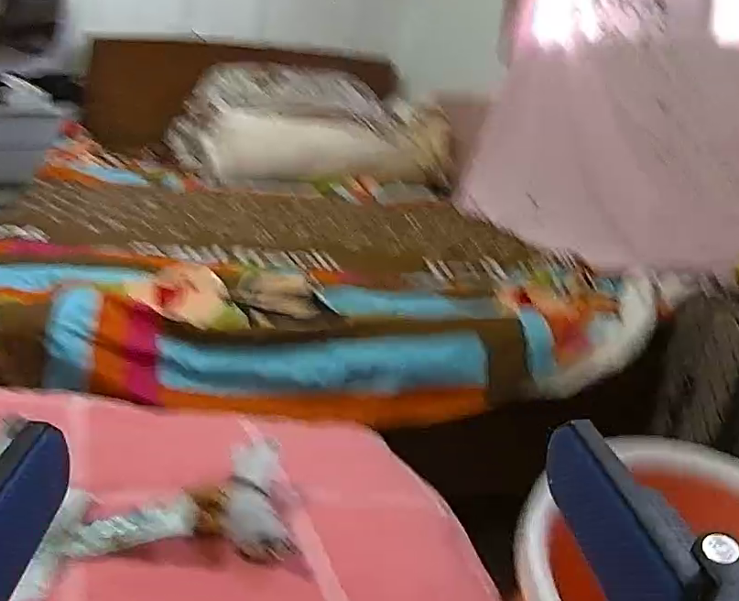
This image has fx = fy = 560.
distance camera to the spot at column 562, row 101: 153 centimeters.
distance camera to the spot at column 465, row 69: 210 centimeters.
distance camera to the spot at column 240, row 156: 186 centimeters.
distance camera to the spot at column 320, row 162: 198 centimeters.
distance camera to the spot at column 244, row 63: 227 centimeters.
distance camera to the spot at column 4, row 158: 172 centimeters.
